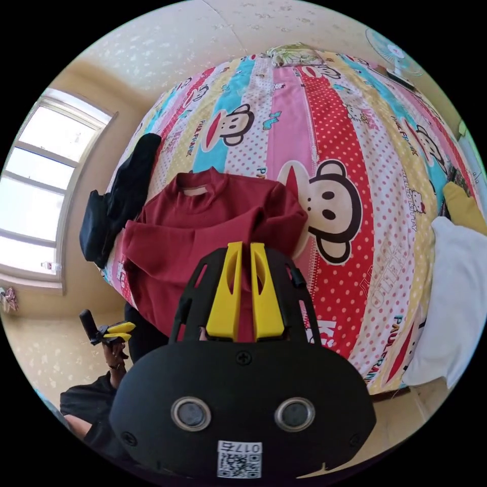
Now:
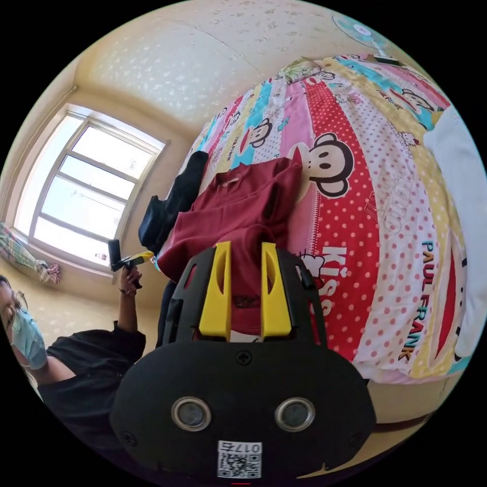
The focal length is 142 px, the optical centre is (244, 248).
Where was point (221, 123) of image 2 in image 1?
[182, 96]
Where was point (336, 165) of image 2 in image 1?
[341, 218]
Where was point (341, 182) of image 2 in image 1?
[343, 245]
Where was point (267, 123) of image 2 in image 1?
[247, 112]
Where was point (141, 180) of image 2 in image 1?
[81, 163]
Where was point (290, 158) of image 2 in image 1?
[283, 183]
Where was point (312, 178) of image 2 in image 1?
[311, 229]
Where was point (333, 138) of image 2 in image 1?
[341, 172]
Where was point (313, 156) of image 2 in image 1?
[315, 193]
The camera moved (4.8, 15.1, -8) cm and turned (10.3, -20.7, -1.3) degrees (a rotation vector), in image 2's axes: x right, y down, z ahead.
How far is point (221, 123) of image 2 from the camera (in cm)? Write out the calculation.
Same point in image 1: (182, 96)
Lens distortion: too large to triangulate
Depth by eye ≈ 86.2 cm
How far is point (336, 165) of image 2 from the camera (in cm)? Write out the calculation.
Same point in image 1: (341, 218)
Lens distortion: too large to triangulate
Depth by eye ≈ 22.1 cm
